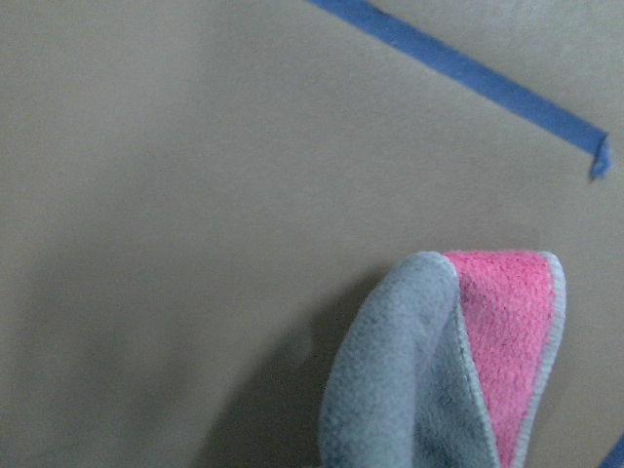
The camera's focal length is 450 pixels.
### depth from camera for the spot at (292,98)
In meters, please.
0.177 m

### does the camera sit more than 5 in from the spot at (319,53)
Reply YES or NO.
YES

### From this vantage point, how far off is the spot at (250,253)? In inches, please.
7.5 in

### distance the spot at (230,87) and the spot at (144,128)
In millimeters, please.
38 mm

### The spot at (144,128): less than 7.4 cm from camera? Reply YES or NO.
NO

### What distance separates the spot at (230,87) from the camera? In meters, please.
0.177 m

